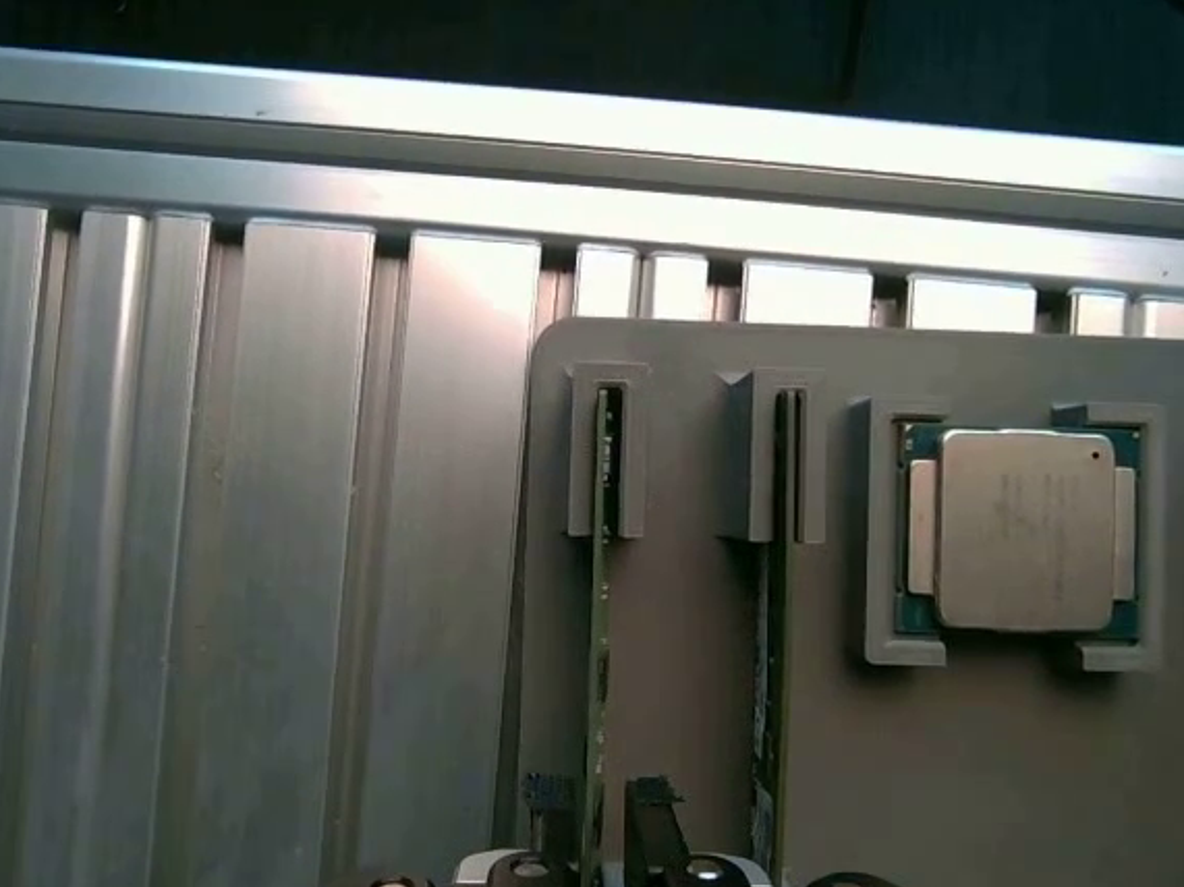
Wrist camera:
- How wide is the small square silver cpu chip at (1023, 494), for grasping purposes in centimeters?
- About 3.8 cm, judging by the image.
